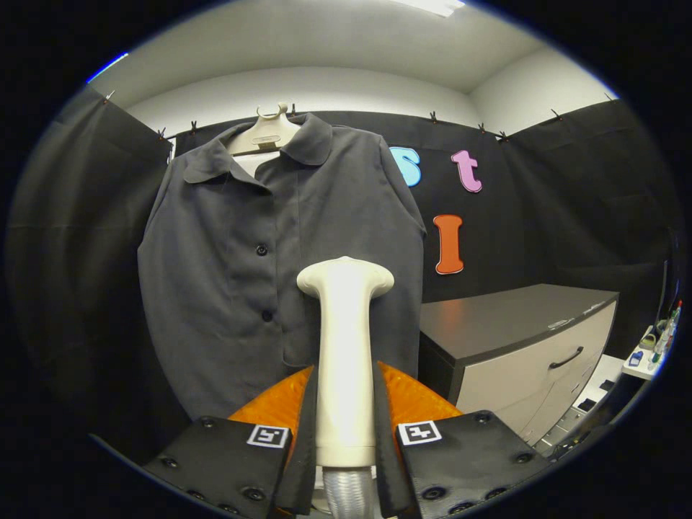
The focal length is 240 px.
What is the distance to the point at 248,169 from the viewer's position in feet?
1.094

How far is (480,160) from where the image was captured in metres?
1.217

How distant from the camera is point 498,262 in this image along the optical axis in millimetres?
1181

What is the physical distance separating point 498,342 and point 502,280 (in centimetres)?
115.6

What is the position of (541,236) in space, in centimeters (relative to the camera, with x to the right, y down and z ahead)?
(121.7, -18.0, 109.2)

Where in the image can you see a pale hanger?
(267, 134)

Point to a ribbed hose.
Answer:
[347, 493]

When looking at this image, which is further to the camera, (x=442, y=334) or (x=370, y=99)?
(x=370, y=99)

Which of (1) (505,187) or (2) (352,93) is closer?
(1) (505,187)

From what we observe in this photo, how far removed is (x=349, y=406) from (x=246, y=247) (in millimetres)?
281

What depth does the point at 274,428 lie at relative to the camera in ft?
0.196

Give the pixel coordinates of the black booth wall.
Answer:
(564, 202)

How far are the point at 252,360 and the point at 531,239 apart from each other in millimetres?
1624

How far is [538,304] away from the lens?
404 mm

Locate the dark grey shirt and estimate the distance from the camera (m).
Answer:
[238, 252], 0.310 m

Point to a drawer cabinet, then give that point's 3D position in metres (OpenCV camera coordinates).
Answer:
[528,347], at (0.279, 0.149, 0.256)

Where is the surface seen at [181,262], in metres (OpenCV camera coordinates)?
(-0.244, 0.001, 0.289)

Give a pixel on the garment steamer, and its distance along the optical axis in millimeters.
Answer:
(344, 347), 130 millimeters

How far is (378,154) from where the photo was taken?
1.244 ft

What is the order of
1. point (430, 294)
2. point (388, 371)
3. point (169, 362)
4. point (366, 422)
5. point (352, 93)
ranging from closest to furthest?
point (366, 422) < point (388, 371) < point (169, 362) < point (430, 294) < point (352, 93)

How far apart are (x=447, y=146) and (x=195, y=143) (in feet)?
4.918

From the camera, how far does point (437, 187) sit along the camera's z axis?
3.807 ft

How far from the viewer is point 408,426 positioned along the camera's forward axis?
0.061m
